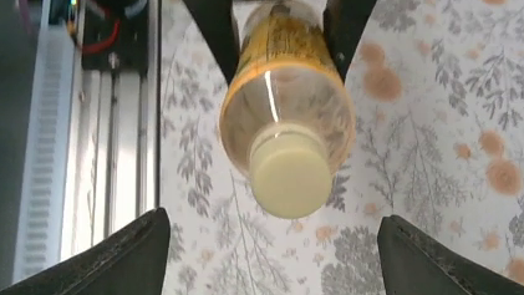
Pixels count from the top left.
Quick one: fingertip distance to the cream-white cap?
My estimate: 1 inch.
How far ahead, along the approach direction, is the bottle @ (289,122) from the gripper fingers?
The bottle @ (289,122) is 2 inches ahead.
